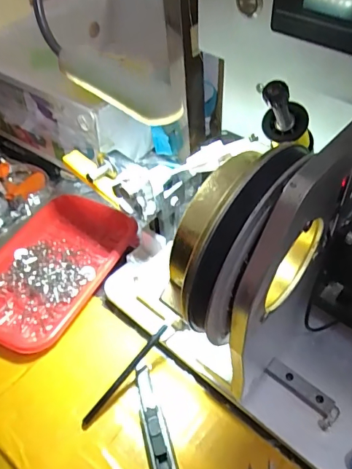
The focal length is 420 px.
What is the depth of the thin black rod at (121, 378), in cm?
32.6
